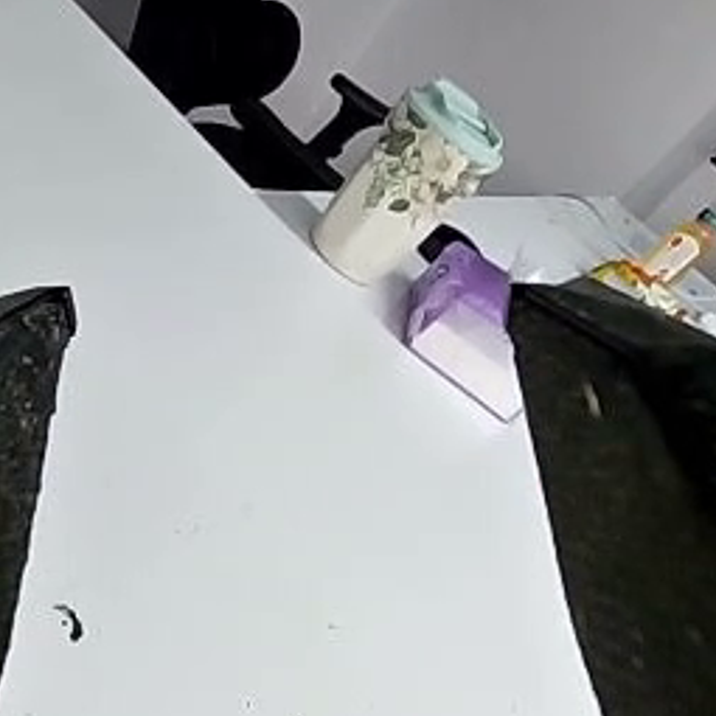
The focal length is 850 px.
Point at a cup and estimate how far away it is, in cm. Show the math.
Position in the image: (436, 153)
Opposite edges: (325, 257), (477, 104)
Apparent size = sqrt((477 - 325)^2 + (257 - 104)^2) = 216 px
Real size: about 15.5 cm
Distance = focal length * real size / apparent size = 850 * 15.5 / 216 = 61.0 cm
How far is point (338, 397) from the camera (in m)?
0.496
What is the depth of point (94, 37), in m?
0.710
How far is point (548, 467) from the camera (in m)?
0.090
